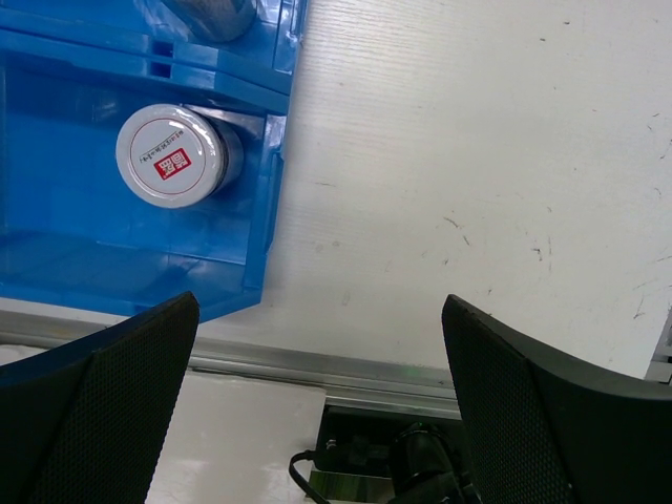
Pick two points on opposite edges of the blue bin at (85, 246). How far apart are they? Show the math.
True size: about 15.0 cm
Edges: (109, 312), (147, 58)
Size in the image = sqrt((147 - 109)^2 + (312 - 58)^2) = 257 px
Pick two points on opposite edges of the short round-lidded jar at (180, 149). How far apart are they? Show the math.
True size: about 6.0 cm
Edges: (158, 205), (195, 112)
Size in the image = sqrt((195 - 158)^2 + (205 - 112)^2) = 100 px
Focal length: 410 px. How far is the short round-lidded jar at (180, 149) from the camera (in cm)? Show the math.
Distance = focal length * true size / size in the image = 410 * 6.0 / 100 = 24.6 cm
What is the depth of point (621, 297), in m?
0.383
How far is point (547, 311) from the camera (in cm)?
38.5
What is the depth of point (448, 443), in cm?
39.3
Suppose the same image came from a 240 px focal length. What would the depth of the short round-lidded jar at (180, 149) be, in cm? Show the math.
Distance = focal length * true size / size in the image = 240 * 6.0 / 100 = 14.4 cm
